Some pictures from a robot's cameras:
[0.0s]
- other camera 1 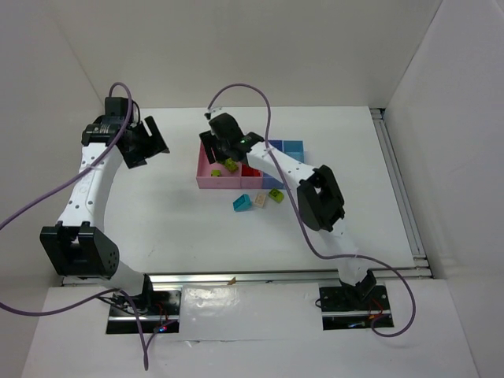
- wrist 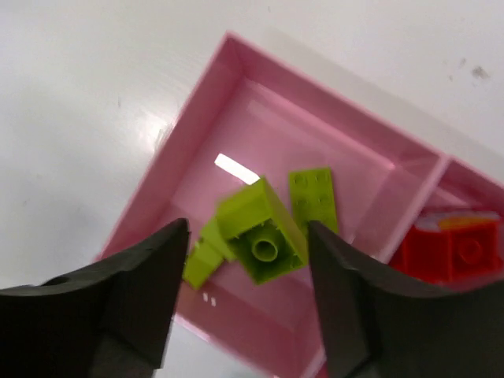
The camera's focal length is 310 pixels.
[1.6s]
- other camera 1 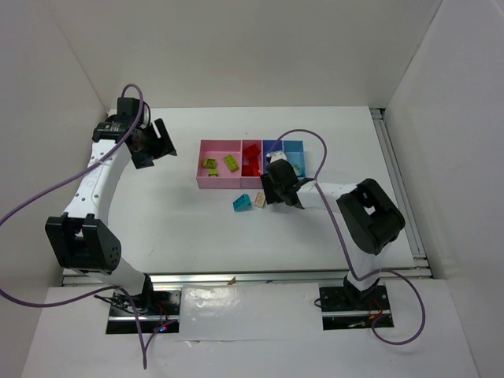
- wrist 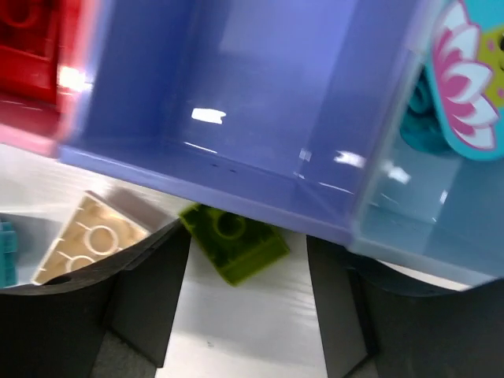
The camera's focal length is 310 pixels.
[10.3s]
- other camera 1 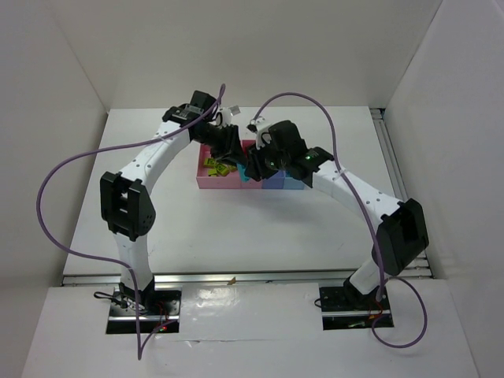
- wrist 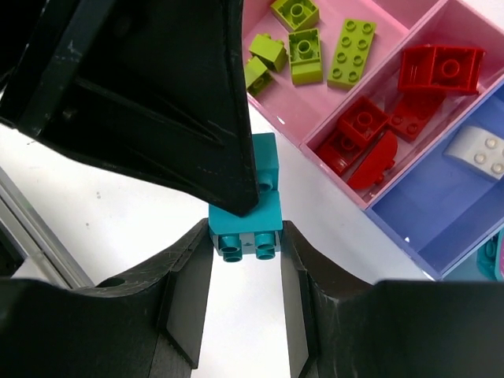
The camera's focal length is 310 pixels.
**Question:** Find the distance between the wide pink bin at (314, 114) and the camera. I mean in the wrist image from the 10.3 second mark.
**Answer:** ~32.6 cm

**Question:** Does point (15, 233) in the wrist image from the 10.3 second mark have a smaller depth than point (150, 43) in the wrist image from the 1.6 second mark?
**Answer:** No

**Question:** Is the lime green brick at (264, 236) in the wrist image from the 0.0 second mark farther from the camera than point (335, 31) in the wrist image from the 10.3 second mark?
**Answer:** No

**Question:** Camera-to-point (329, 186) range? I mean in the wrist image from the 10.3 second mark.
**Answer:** ~32.3 cm

